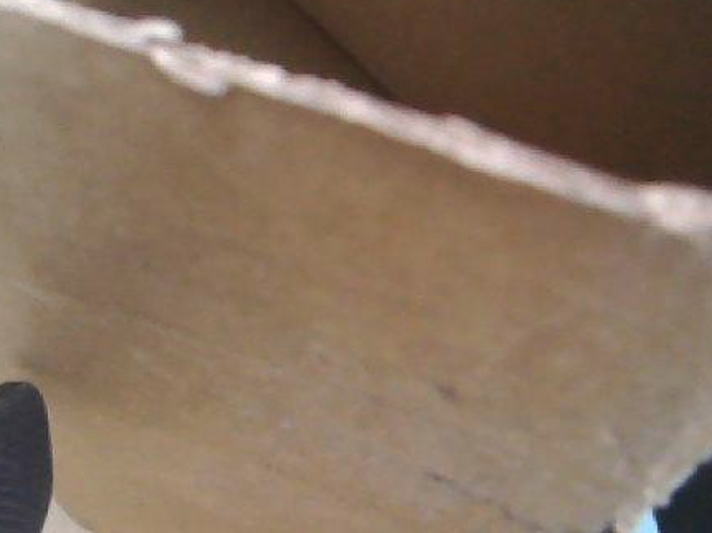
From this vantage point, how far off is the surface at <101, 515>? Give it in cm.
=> ~19.1 cm
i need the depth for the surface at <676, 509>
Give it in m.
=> ~0.118 m
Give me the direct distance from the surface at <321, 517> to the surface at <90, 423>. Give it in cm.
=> ~4.2 cm
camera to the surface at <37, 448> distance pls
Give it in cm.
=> ~11.7 cm
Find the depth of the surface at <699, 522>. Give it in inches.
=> ~4.4 in
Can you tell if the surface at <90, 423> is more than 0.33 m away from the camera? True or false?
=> false
